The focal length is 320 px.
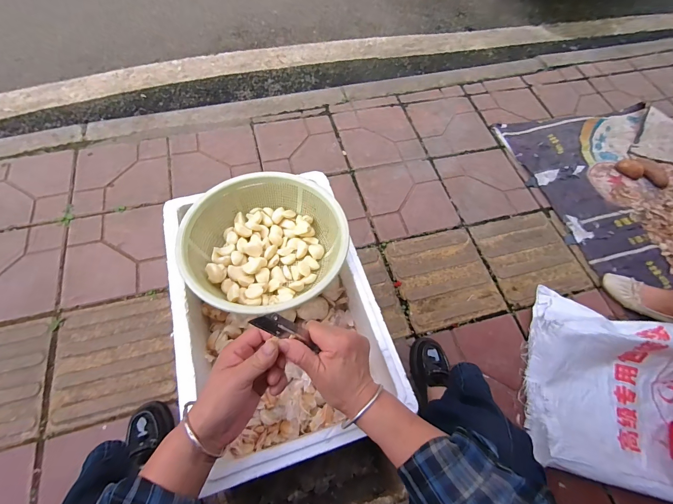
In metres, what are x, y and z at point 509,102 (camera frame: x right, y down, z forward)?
(0.736, -0.635, 1.369)

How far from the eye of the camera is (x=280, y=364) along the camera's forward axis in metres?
0.35

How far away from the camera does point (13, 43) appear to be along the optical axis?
1324mm

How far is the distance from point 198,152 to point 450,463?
46.49 inches

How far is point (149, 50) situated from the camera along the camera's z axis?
4.699ft

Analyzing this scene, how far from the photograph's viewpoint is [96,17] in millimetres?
1447

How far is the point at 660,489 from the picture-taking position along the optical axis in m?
0.76

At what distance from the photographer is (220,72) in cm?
141.8

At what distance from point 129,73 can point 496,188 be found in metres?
1.56

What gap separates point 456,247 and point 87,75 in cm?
167.7

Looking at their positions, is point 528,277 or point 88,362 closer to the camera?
point 88,362

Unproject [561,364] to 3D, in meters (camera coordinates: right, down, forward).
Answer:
(0.581, 0.291, 0.830)

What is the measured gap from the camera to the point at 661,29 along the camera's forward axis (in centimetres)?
183.8

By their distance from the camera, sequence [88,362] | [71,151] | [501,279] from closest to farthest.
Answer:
[88,362] → [501,279] → [71,151]

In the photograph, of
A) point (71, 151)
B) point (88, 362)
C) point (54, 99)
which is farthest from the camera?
point (54, 99)

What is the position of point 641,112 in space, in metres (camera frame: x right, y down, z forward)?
(1.258, -0.576, 1.330)

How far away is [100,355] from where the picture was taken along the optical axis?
33.10 inches

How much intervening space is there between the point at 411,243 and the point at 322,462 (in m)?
0.65

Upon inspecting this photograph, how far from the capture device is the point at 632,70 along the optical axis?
1512 mm

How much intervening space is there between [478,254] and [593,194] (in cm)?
54.4

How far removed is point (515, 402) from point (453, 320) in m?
0.25

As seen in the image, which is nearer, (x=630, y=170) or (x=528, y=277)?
(x=528, y=277)

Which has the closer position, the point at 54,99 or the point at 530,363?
the point at 530,363
